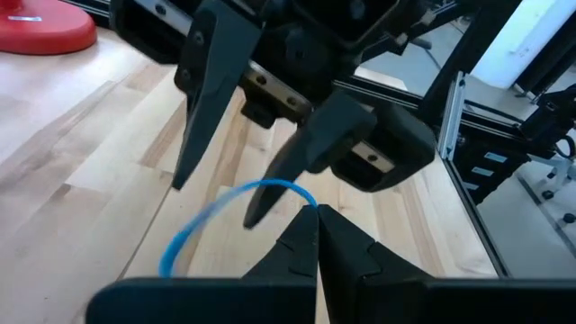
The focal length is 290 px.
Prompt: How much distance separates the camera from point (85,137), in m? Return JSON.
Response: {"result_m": 0.303}

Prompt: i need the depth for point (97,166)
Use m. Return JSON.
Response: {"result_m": 0.281}

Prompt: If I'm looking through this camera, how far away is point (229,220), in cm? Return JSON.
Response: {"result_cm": 27.6}

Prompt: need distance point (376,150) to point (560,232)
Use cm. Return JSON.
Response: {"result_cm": 259.2}

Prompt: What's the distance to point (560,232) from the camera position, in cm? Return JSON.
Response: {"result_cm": 197.5}

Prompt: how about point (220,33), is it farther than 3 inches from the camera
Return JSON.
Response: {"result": true}

